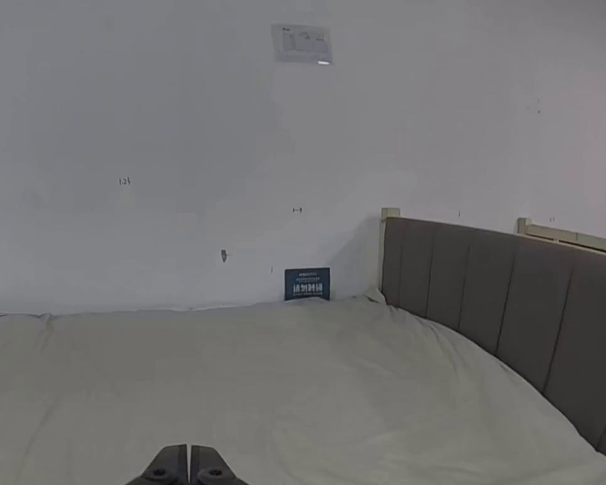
**Question:** Compare pixel (x=212, y=410) with pixel (x=277, y=358): which one is closer to the camera?
**Answer:** pixel (x=212, y=410)

**Question:** Compare pixel (x=69, y=343) with pixel (x=186, y=237): which one is closer to the camera?
**Answer:** pixel (x=69, y=343)

**Question:** Compare pixel (x=99, y=337) with pixel (x=372, y=101): which one is closer to the camera?
**Answer:** pixel (x=99, y=337)

**Question:** What depth would a depth sensor at the camera report for pixel (x=146, y=39)?
**Answer:** 108.5cm

**Question:** Find the real distance, not the image one, between pixel (x=277, y=358) and pixel (x=212, y=410).
**Answer:** 25.1cm

